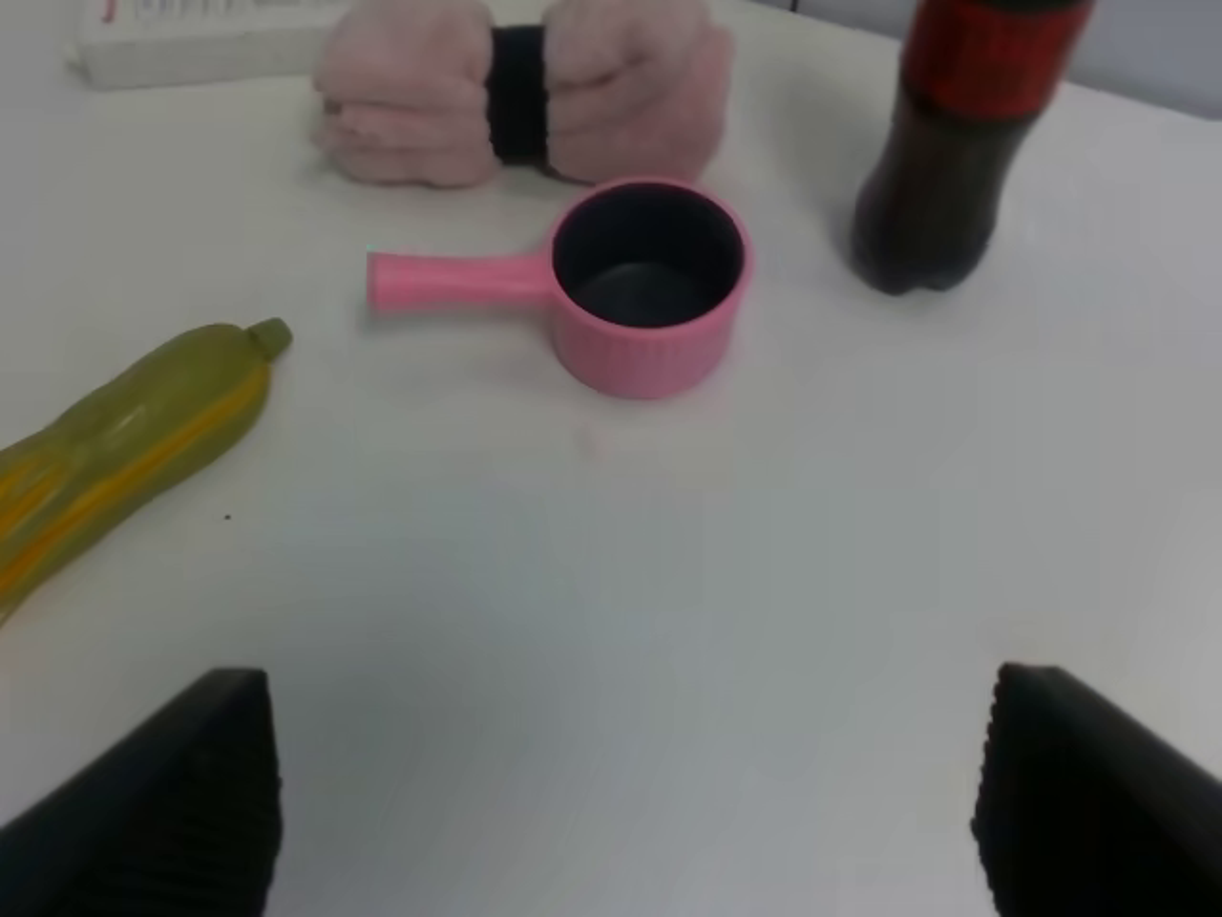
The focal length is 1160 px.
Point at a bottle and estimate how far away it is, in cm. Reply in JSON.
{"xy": [963, 144], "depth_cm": 46.5}
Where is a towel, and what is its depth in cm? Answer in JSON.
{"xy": [621, 86], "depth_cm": 51.9}
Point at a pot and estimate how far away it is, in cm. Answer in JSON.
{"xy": [648, 287], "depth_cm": 54.5}
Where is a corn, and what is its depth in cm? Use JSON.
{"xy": [125, 461], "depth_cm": 45.0}
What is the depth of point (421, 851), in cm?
41.0
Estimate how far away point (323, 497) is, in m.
0.484
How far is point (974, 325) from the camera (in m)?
0.545
